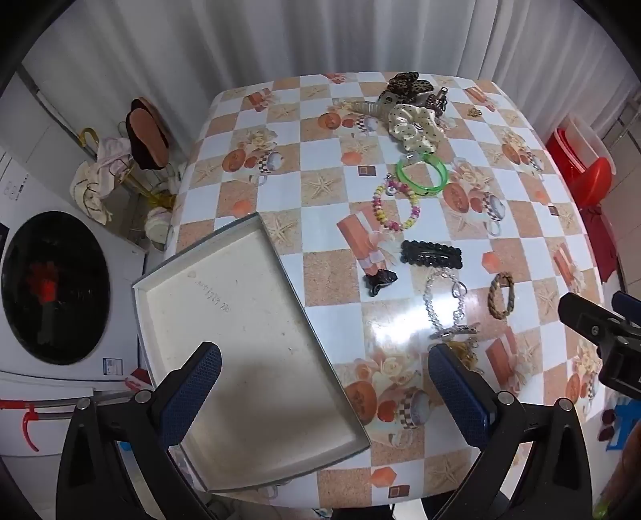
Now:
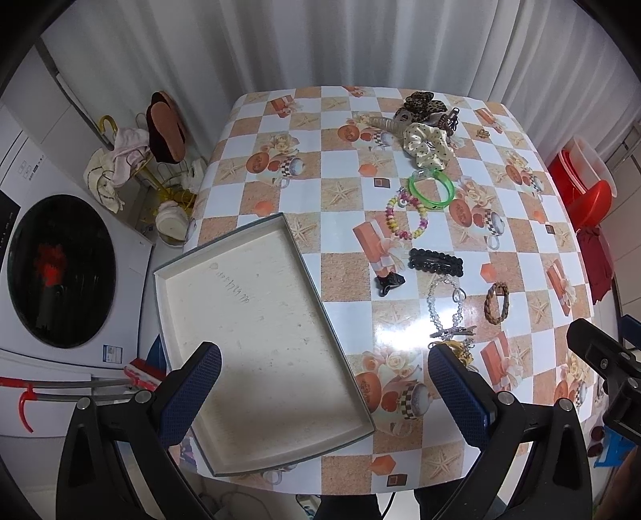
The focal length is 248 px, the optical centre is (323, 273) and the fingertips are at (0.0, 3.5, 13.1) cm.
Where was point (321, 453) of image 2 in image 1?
[315, 468]
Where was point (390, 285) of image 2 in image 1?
[380, 283]
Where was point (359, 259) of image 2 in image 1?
[346, 256]
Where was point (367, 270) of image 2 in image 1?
[355, 268]
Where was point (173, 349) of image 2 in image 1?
[157, 364]
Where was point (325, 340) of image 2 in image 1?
[311, 349]
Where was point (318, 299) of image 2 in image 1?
[301, 304]
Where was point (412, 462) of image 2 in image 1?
[414, 473]
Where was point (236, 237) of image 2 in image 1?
[213, 242]
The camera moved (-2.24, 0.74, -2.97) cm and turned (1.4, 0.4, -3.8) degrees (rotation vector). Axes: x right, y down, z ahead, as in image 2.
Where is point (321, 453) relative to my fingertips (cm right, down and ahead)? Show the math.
In image 1: (315, 468)
Lens distortion: too large to triangulate
Depth ≈ 22.3 cm
Right of the camera ≈ -0.2 cm
Down from the camera ≈ 20.0 cm
Offset = (right, down, depth) − fingertips = (-0.2, 20.0, 22.3) − (0.0, 3.5, 13.1) = (-0.2, 16.5, 9.2) cm
Between the fingers? no
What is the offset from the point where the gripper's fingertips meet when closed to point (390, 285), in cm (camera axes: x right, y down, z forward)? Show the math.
In image 1: (380, 283)
Lens distortion: small
Corrected for the turn = (380, 283) rotated by (-1.4, -0.4, 3.8) degrees = (377, 293)
Disparity in x = 377 − 390 = -13 px
Pixels from centre = 377 − 323 = 54 px
Depth = (focal length × move right − pixels from centre × move ahead) / disparity = (248 × (-2.24) − 54 × (-2.97)) / (-13) = (-555.52 − (-160.38)) / (-13) = -395.14 / (-13) = 30.4 cm
Right of the camera ≈ 8.4 cm
Down from the camera ≈ 1.5 cm
Offset = (right, down, depth) − fingertips = (8.4, 1.5, 30.4) − (0.0, 3.5, 13.1) = (8.4, -2.0, 17.3) cm
Between the fingers? no
